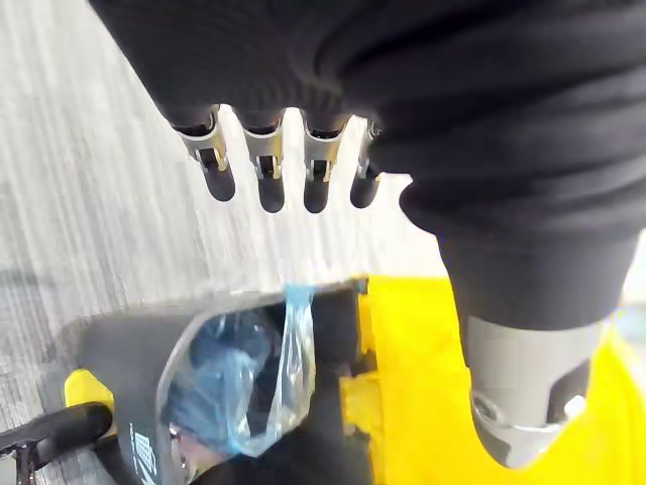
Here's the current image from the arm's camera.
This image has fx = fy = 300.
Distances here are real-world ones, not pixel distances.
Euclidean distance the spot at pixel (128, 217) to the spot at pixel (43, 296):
0.180 m
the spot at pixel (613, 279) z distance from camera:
0.065 m
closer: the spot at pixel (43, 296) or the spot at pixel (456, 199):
The spot at pixel (456, 199)
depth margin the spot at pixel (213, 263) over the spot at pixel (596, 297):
0.636 m
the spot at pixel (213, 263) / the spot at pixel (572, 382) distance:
0.706 m
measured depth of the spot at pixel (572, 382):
0.084 m
